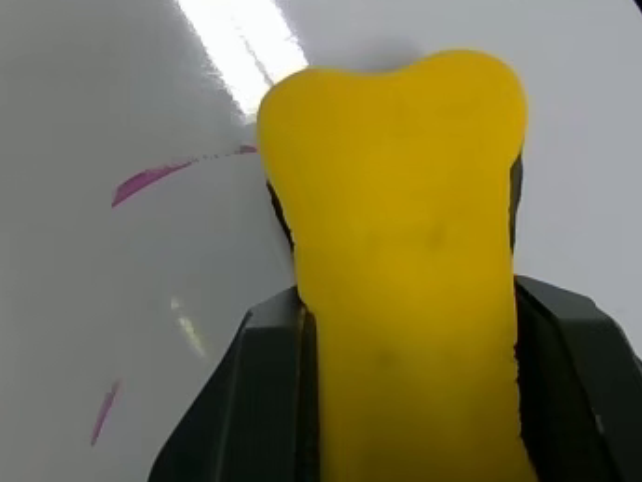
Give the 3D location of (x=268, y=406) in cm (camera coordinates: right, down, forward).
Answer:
(-0.5, 1.6, 6.9)

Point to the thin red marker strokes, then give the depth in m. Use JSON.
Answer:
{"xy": [136, 187], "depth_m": 0.118}

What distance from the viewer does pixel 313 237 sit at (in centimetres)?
8.8

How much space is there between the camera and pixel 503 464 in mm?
78

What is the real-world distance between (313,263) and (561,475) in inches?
1.40

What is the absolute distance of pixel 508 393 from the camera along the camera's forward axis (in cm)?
7.9

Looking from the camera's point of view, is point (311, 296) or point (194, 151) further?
point (194, 151)

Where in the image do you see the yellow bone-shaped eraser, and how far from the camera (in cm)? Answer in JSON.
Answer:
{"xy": [414, 358], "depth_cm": 8.1}

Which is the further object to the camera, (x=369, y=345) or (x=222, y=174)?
(x=222, y=174)

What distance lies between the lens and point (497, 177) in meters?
0.089

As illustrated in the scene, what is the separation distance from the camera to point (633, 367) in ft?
0.236

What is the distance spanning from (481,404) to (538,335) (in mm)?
10

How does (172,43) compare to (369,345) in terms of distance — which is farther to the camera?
(172,43)

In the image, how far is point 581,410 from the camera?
0.069 metres

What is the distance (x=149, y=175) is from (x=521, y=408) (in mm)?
68

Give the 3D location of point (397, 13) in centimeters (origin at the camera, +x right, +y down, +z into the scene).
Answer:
(1.3, -3.7, 12.0)

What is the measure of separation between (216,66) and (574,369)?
0.249 ft

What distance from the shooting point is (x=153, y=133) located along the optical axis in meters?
0.119

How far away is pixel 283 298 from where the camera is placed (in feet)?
0.301
